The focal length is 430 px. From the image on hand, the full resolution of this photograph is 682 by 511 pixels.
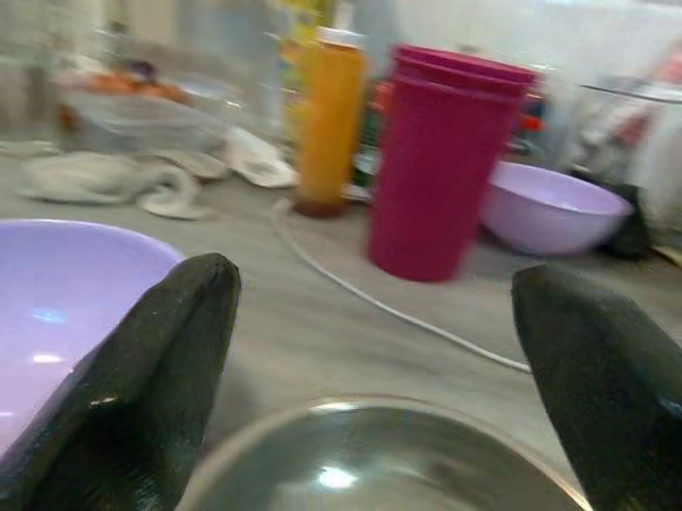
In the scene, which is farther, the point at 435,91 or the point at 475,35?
the point at 475,35

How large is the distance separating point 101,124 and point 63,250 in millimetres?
272

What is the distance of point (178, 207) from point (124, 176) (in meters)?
0.057

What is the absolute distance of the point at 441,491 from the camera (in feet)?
0.499

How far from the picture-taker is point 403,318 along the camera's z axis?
285 millimetres

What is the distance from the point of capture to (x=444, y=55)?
267 mm

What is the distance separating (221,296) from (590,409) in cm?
6.8

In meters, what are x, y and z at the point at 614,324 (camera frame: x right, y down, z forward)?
(0.043, 0.012, 0.068)

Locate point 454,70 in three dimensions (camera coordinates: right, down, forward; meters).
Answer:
(0.068, -0.106, 0.258)

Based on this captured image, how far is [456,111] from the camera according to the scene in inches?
10.44

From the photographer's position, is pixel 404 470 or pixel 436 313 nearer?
pixel 404 470

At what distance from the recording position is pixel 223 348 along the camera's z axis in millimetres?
86

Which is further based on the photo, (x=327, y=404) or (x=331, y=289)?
(x=331, y=289)

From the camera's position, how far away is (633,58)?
0.468 meters

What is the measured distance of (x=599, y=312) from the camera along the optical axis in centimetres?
7.1

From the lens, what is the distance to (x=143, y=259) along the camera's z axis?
0.188m

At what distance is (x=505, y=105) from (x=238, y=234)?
8.65 inches

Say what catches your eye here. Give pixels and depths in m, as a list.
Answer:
- steel plate (373, 468): 0.157 m
